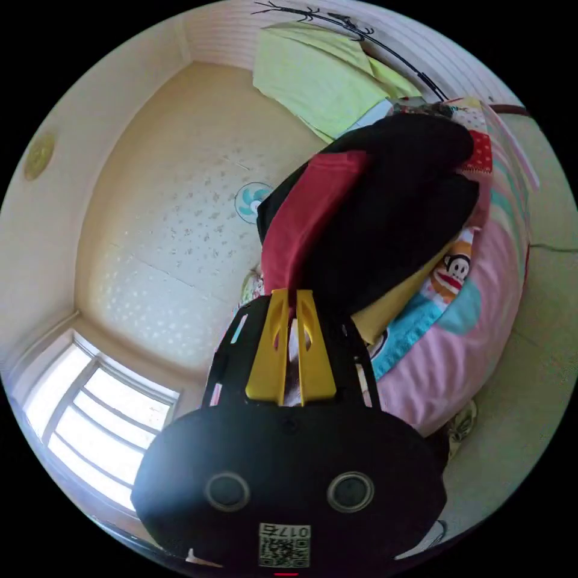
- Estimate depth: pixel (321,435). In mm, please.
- 41mm
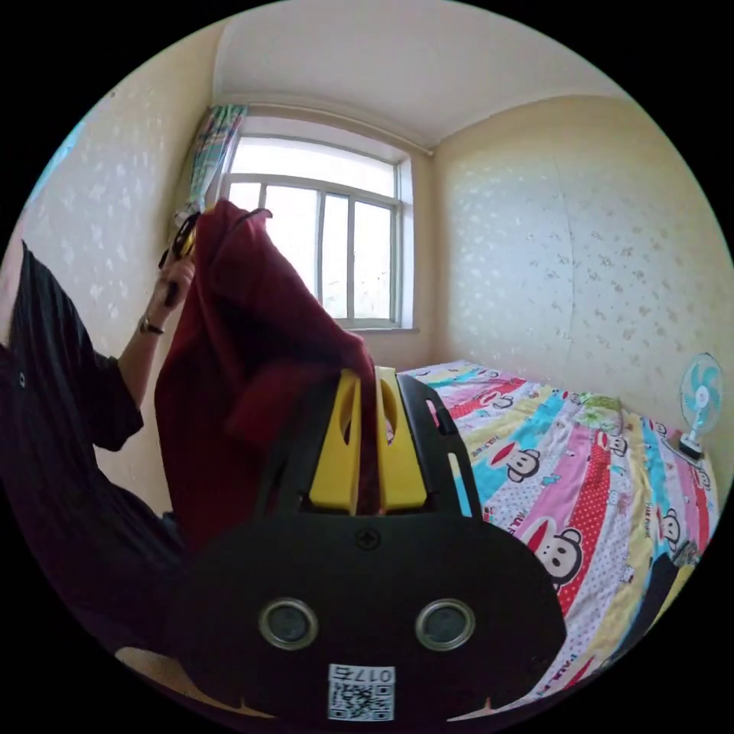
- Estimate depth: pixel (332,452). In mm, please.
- 73mm
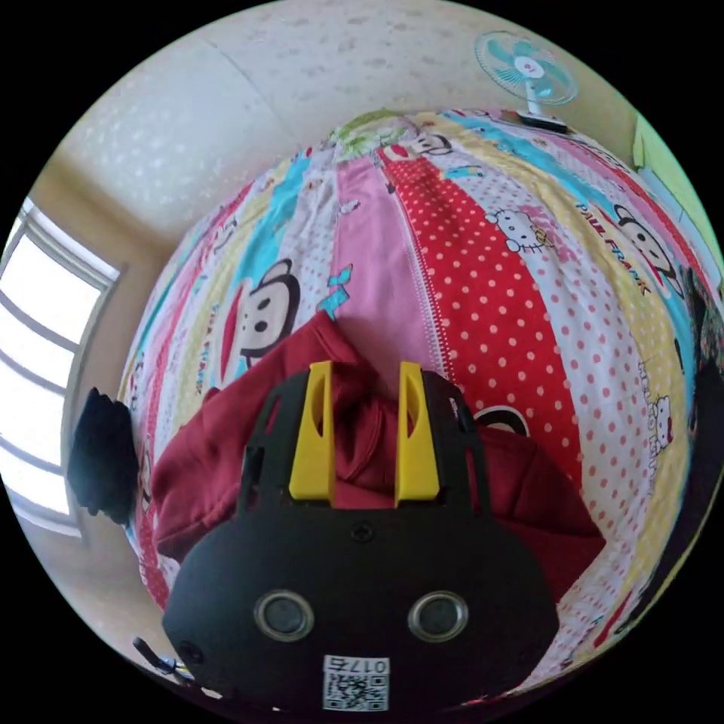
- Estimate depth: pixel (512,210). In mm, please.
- 163mm
